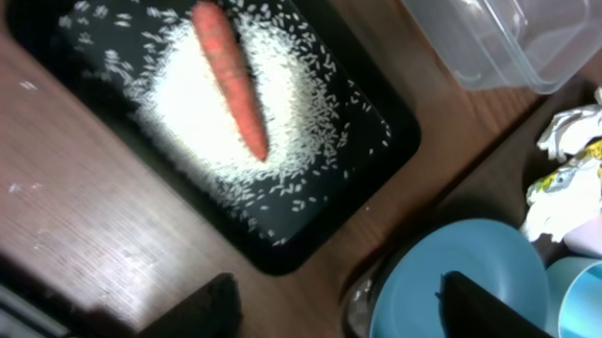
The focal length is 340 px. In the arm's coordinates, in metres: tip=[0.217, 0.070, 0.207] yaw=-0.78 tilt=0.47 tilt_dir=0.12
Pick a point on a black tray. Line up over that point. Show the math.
Black tray: at (43, 1)
Where the gripper would land: (260, 186)
Offset right in the picture ≈ -0.148 m
Offset up in the picture ≈ 0.134 m
Picture right, in the arm's axes = (cos(yaw), sin(yaw)) = (cos(-0.78), sin(-0.78)) = (0.711, -0.703)
Picture up, in the arm's axes = (-sin(yaw), cos(yaw)) = (0.703, 0.711)
Move = offset right · picture right + offset up · picture up = -0.148 · (0.711, -0.703) + 0.134 · (0.703, 0.711) = (-0.011, 0.199) m
Target = tip + move = (0.217, 0.070) + (-0.011, 0.199) = (0.206, 0.269) m
Length of the move = √((-0.011)² + 0.199²) = 0.199 m
Lined up before the move (within 0.02 m)? 0.199 ≥ 0.02, so no
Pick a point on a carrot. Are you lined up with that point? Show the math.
Carrot: at (214, 29)
Where the gripper would land: (260, 186)
Offset right in the picture ≈ -0.036 m
Offset up in the picture ≈ 0.123 m
Picture right, in the arm's axes = (cos(yaw), sin(yaw)) = (cos(-0.78), sin(-0.78)) = (0.711, -0.703)
Picture up, in the arm's axes = (-sin(yaw), cos(yaw)) = (0.703, 0.711)
Move = offset right · picture right + offset up · picture up = -0.036 · (0.711, -0.703) + 0.123 · (0.703, 0.711) = (0.061, 0.113) m
Target = tip + move = (0.217, 0.070) + (0.061, 0.113) = (0.278, 0.183) m
Length of the move = √(0.061² + 0.113²) = 0.128 m
Lined up (within 0.02 m)? 0.128 ≥ 0.02, so no
